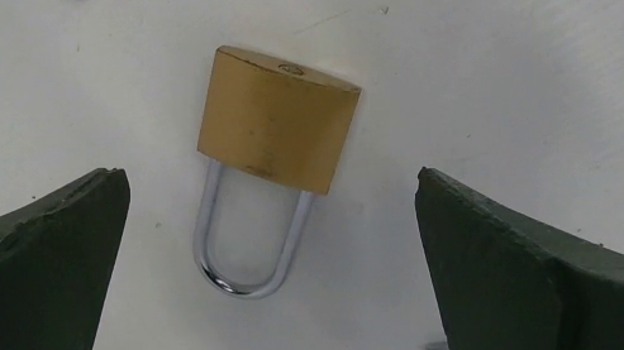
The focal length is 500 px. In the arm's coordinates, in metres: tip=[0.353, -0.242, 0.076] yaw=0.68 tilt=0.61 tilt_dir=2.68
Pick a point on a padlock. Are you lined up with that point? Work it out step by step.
Padlock: pixel (277, 116)
Going straight down, the gripper lands at: (302, 135)
Offset right in the image ≈ -0.009 m
Offset up in the image ≈ 0.006 m
Image right, in the arm's axes = (cos(yaw), sin(yaw)) = (cos(0.68), sin(0.68)) = (0.778, 0.629)
Image up, in the arm's axes = (-sin(yaw), cos(yaw)) = (-0.629, 0.778)
Move = offset right × image right + offset up × image up = -0.009 × (0.778, 0.629) + 0.006 × (-0.629, 0.778) = (-0.011, -0.001) m
Target = tip + move = (0.353, -0.242) + (-0.011, -0.001) = (0.342, -0.243) m
Length of the move = √((-0.011)² + (-0.001)²) = 0.011 m
Lined up (within 0.02 m)? 0.011 < 0.02, so yes
